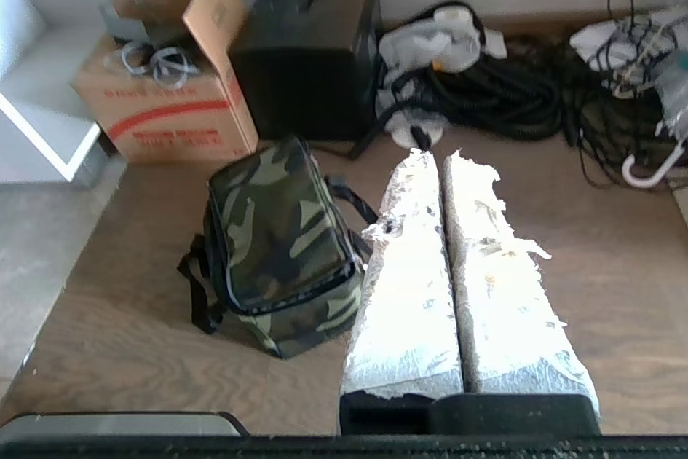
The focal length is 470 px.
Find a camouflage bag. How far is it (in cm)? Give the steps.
Location: (277, 244)
Endpoints: (252, 332), (312, 157)
Apparent span = √((312 − 252)² + (332 − 157)²) = 185 px
Actual span ≈ 30.4 cm
Distance = focal length × actual span ÷ apparent span = 470 × 30.4 ÷ 185 = 77.2 cm
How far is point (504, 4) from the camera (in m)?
1.236
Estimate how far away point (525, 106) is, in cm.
106.1
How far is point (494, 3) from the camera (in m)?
1.232
